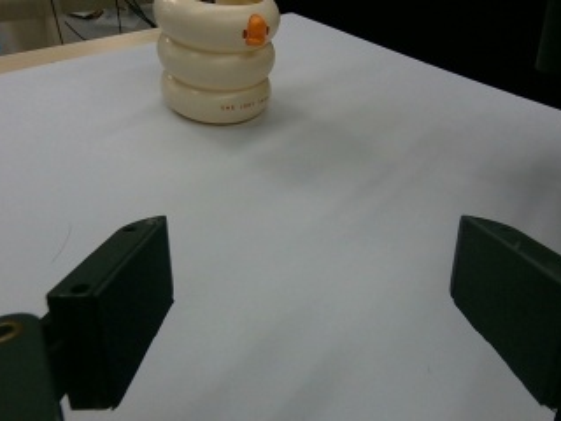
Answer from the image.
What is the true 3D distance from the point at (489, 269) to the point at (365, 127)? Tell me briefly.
Just about 0.307 m.

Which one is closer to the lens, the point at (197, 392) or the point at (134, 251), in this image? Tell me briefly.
The point at (134, 251) is the nearer one.

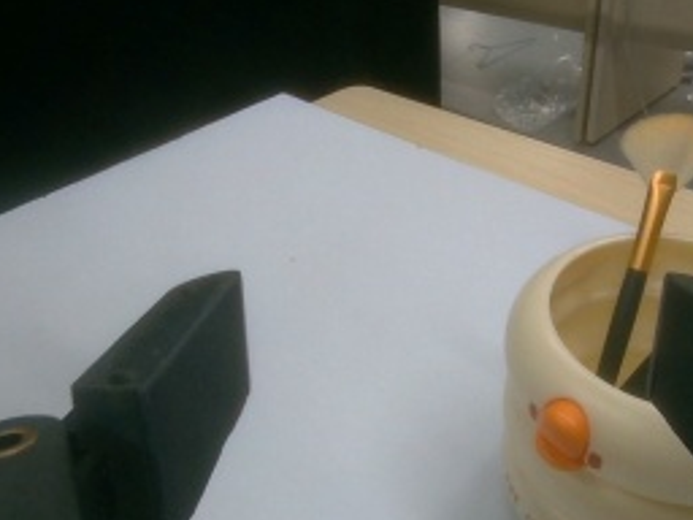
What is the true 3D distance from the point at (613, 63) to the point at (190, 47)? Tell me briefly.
Just about 1.110 m.

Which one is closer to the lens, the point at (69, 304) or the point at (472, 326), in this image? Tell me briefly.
The point at (472, 326) is the nearer one.

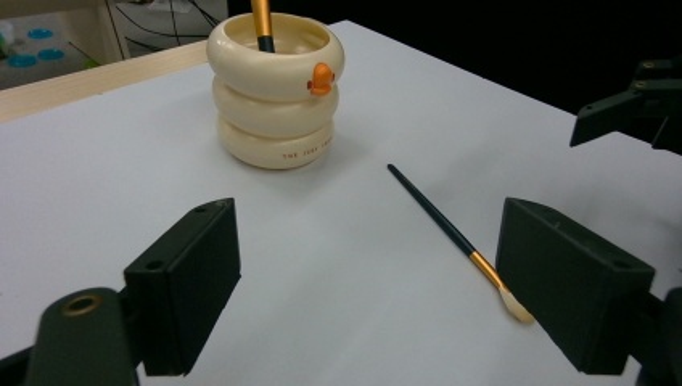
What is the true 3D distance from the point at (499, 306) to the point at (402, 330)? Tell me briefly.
Just about 0.073 m.

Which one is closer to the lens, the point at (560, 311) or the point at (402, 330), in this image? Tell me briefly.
The point at (560, 311) is the nearer one.

